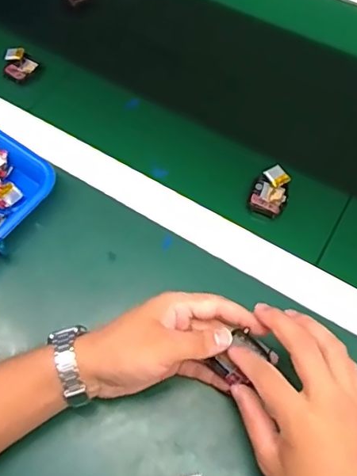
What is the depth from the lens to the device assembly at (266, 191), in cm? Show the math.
Edges: (280, 165), (262, 214)
Real size across the view ≈ 5.6 cm
Size in the image = √((280 − 262)² + (214 − 165)²) = 52 px
Focal length ≈ 510 px
Distance from the camera = focal length × real size ÷ size in the image = 510 × 5.6 ÷ 52 = 54.9 cm
